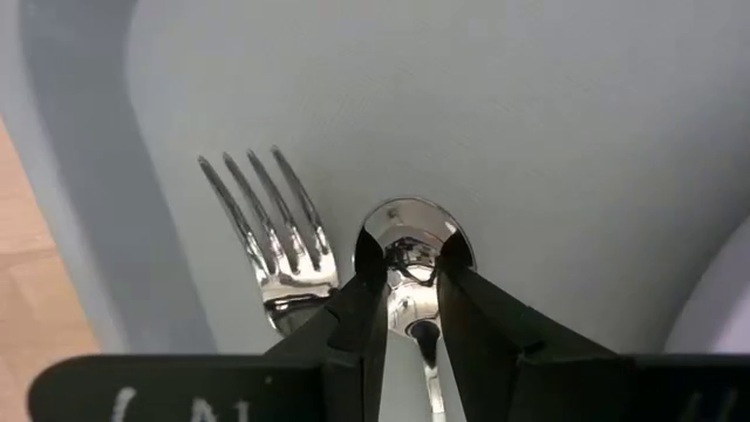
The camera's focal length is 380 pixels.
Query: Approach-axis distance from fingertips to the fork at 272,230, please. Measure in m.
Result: 0.012 m in the pointing direction.
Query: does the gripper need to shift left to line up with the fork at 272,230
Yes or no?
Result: yes
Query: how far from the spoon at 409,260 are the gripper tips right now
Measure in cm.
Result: 0.9 cm, roughly.
